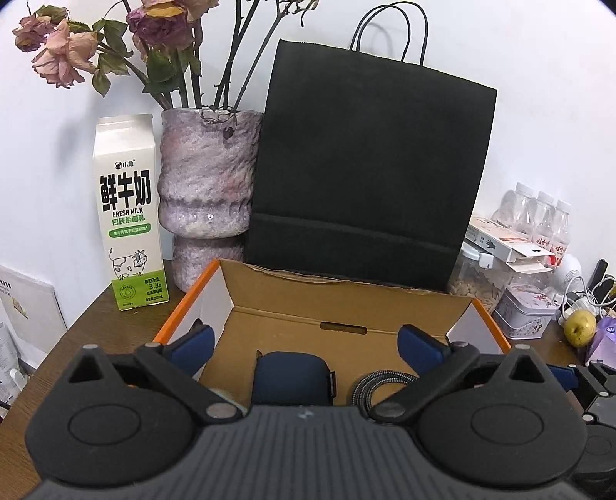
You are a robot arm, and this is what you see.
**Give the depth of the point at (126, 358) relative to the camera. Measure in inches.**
Looks like 3.2in.

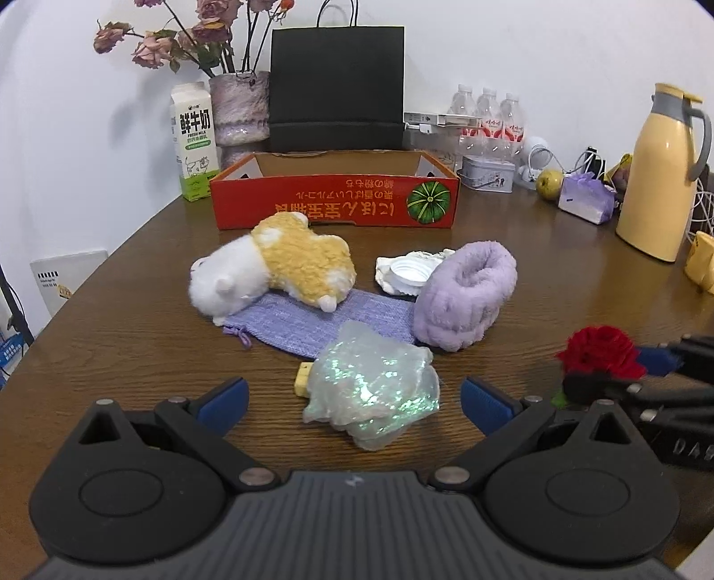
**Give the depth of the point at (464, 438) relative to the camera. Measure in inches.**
Looks like 6.8in.

